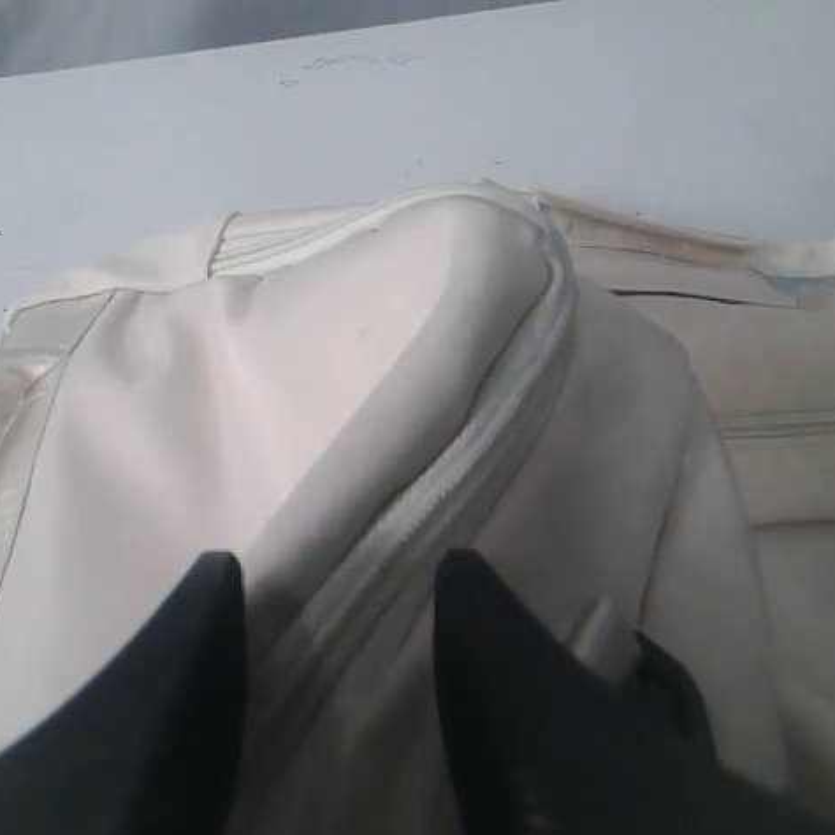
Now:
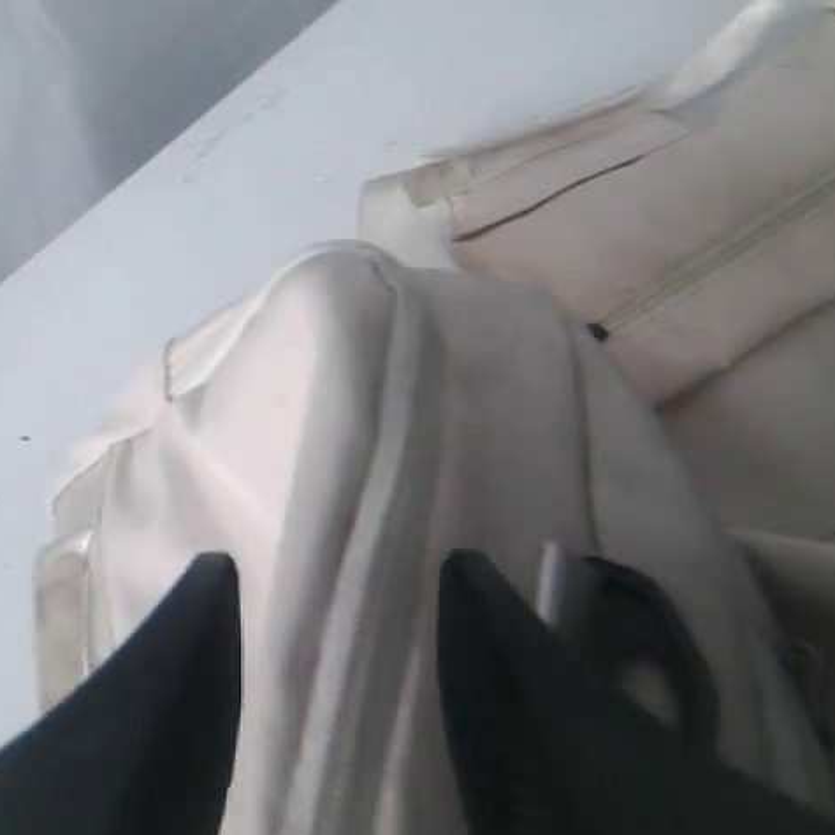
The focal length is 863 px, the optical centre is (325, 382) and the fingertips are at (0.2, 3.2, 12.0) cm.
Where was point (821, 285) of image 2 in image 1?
out of view
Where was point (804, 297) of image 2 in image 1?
[830, 505]
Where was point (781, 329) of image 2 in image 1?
[795, 522]
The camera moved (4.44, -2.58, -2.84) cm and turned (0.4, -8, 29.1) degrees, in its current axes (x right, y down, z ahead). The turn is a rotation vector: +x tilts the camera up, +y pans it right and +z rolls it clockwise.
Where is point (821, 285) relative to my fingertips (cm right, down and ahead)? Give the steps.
In image 1: out of view, so can't triangulate
Depth ≈ 29.6 cm
Right of the camera ≈ 16.8 cm
Down from the camera ≈ -3.3 cm
Offset = (right, down, depth) - fingertips = (16.8, -3.3, 29.6) - (0.2, 3.2, 12.0) = (16.6, -6.5, 17.6) cm
Would the fingertips close on that exact spot? no
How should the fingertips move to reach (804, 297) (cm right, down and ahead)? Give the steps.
In image 1: (830, 505)
Lens distortion: small
With the camera's turn undone = (830, 505) rotated by (-0.4, 8, -29.1) degrees = (1000, 204)
Parallax in x = 1000 - 804 = 196 px
Pixels from centre = 1000 - 325 = 675 px
Depth = (focal length * move right - pixels from centre * move ahead) / parallax = (863 * 4.44 - 675 * (-2.84)) / 196 = (3831.72 - (-1917)) / 196 = 5748.72 / 196 = 29.3 cm
Right of the camera ≈ 16.1 cm
Down from the camera ≈ -2.8 cm
Offset = (right, down, depth) - fingertips = (16.1, -2.8, 29.3) - (0.2, 3.2, 12.0) = (15.9, -6.0, 17.3) cm
Would the fingertips close on that exact spot? no
